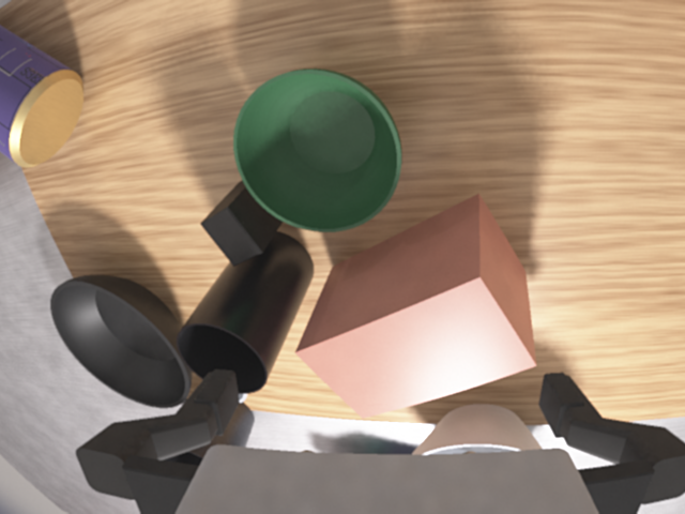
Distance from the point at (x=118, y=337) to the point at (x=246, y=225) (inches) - 10 inches
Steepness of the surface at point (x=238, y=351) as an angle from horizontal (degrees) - 90°
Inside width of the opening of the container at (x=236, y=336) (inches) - 2 inches
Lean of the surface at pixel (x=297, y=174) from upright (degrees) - 39°
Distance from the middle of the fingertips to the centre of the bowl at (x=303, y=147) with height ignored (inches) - 3 inches
